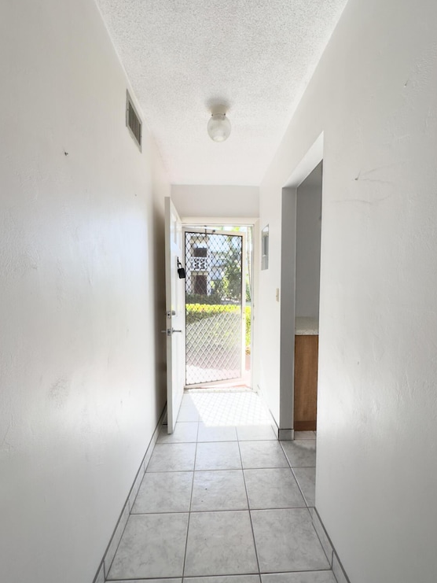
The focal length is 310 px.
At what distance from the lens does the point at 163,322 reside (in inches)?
113

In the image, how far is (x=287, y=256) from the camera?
8.01ft

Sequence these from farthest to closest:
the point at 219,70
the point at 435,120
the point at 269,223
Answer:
the point at 269,223 > the point at 219,70 > the point at 435,120

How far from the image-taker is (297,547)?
1445 millimetres

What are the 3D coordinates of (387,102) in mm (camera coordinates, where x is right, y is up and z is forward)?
(502, 557, 938)

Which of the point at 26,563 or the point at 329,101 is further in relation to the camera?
the point at 329,101

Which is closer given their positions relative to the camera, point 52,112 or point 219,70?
point 52,112

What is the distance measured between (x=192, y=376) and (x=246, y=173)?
2452 mm

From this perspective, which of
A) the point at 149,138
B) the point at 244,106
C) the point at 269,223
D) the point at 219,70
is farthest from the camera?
the point at 269,223

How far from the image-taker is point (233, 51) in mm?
1506

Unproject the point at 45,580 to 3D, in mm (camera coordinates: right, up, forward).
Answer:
(-469, -785, 834)

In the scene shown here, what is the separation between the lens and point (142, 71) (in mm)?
1665

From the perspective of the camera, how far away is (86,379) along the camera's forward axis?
1.14m

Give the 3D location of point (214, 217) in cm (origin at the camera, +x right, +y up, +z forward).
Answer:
(-4, 80, 345)

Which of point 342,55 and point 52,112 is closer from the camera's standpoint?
point 52,112

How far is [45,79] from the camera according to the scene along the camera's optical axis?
0.88 metres

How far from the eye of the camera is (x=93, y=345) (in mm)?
1215

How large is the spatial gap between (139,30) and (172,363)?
2.09m

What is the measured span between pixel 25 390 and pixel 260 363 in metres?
2.85

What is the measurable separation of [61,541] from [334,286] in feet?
4.33

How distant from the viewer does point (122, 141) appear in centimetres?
164

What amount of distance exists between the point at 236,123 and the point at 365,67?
1.24 m

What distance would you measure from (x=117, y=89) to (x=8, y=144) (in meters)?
1.04
